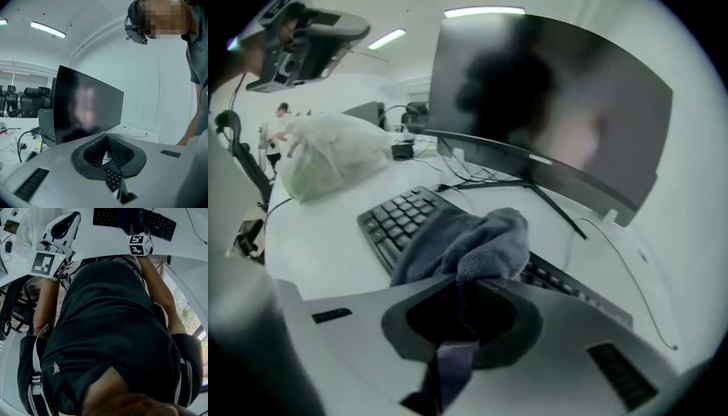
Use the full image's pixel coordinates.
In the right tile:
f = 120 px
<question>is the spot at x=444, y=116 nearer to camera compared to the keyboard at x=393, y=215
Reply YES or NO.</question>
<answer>NO</answer>
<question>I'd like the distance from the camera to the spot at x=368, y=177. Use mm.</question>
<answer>284</answer>
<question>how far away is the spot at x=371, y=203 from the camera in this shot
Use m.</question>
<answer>0.207</answer>
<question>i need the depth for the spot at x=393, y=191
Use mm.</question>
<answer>250</answer>
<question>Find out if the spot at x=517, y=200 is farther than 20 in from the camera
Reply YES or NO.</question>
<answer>NO</answer>
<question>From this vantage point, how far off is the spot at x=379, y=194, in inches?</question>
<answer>9.2</answer>
